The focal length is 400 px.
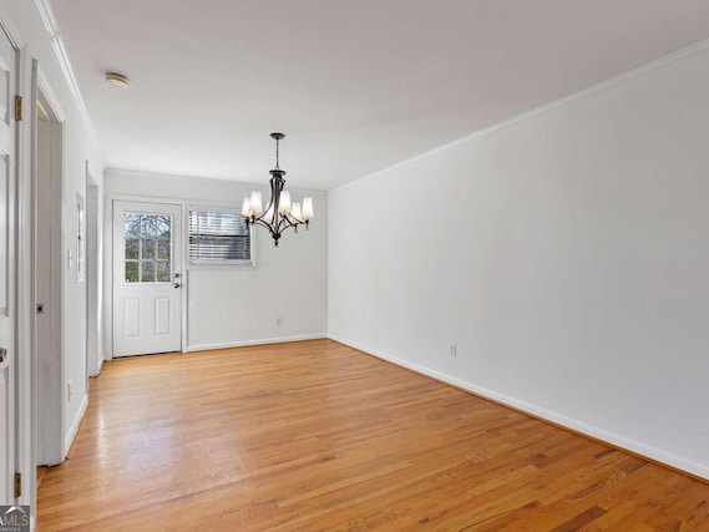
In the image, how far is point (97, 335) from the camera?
4334 millimetres

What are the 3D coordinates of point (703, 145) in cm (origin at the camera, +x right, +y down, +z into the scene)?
(204, -71, 235)

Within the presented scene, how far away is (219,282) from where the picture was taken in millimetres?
5691

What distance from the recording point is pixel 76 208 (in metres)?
2.98

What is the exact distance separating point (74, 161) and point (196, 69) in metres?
1.18

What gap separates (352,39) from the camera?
2232 mm

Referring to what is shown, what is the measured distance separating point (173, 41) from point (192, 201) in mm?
3501

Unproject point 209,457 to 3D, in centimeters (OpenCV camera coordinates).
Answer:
(-93, 123, 252)

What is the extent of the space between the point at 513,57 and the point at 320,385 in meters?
3.22

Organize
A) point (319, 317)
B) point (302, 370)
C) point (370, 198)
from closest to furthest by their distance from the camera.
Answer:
point (302, 370), point (370, 198), point (319, 317)

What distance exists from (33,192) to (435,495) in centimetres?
250

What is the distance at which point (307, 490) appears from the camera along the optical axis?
2184mm

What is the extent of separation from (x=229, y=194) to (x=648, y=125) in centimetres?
490

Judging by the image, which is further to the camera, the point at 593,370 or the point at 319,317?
the point at 319,317

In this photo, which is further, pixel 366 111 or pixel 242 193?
pixel 242 193

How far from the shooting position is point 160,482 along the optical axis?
7.33ft

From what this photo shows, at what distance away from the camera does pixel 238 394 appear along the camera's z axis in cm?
373

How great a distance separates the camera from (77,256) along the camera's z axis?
3035mm

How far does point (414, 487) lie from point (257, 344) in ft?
13.4

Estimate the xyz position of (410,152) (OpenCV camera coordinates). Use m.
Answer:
(0.62, -1.26, 4.40)

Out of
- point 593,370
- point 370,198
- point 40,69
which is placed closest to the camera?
point 40,69

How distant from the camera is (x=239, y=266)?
5.83 m

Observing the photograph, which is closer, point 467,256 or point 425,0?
point 425,0
